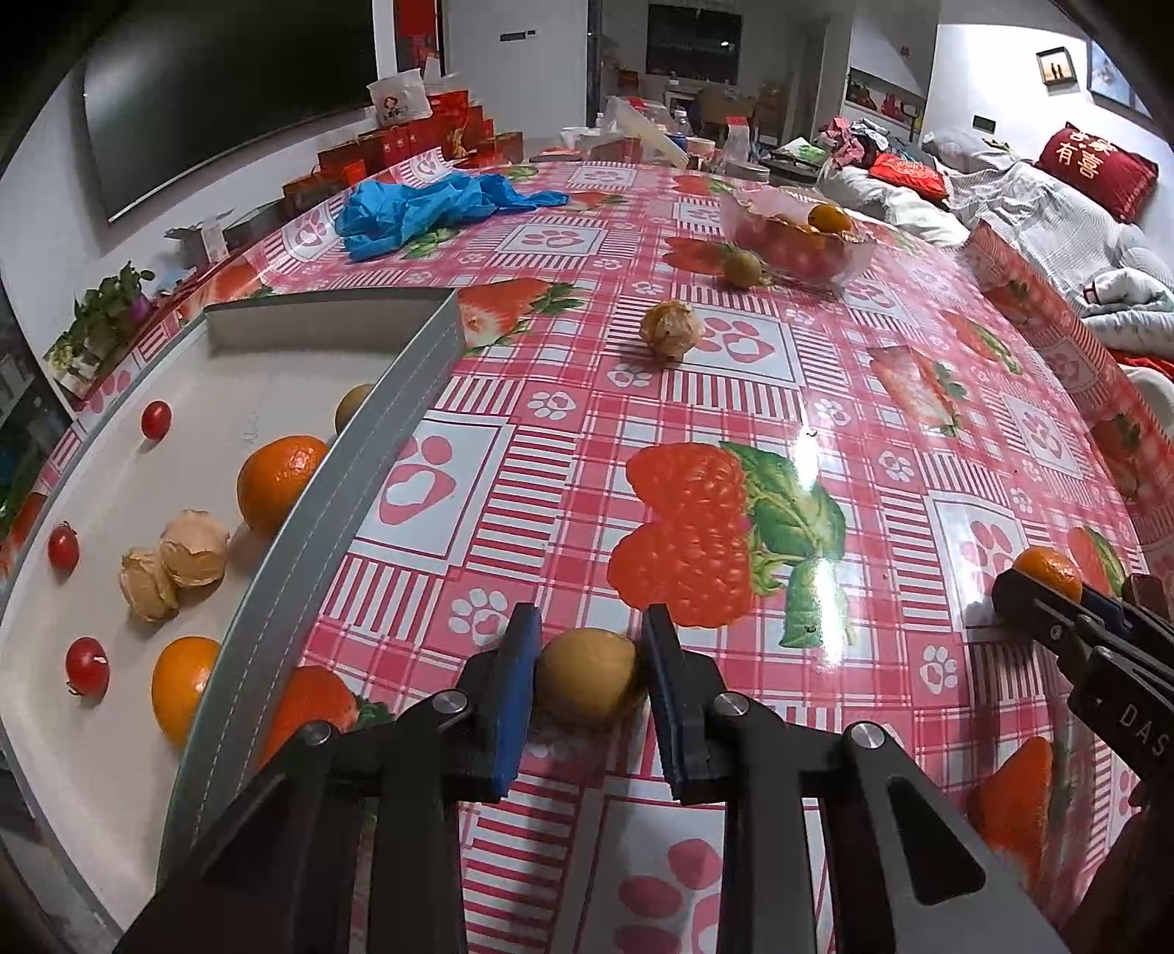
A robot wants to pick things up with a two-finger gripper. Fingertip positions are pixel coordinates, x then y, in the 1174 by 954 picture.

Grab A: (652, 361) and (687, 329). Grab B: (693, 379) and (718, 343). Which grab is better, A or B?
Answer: A

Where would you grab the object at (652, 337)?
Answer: [[627, 334], [711, 355]]

